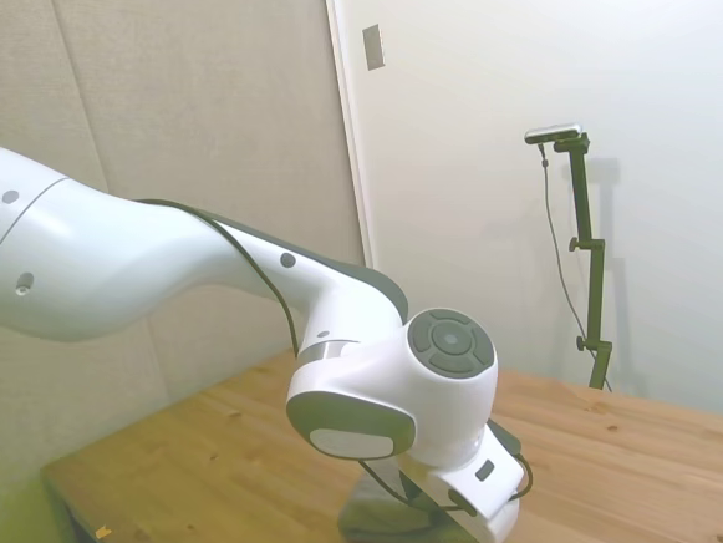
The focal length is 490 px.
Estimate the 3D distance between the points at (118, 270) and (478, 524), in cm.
39.8
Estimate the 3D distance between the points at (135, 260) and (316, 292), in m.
0.170
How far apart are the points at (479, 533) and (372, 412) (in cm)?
21.5
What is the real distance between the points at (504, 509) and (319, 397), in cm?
22.0
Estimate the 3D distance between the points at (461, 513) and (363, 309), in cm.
24.1
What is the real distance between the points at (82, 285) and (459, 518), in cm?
41.3
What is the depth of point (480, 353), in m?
0.378
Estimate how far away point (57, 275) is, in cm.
30.4
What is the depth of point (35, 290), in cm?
30.2
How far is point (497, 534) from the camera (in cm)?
45.9
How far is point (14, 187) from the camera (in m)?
0.306
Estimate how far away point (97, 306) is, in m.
0.323
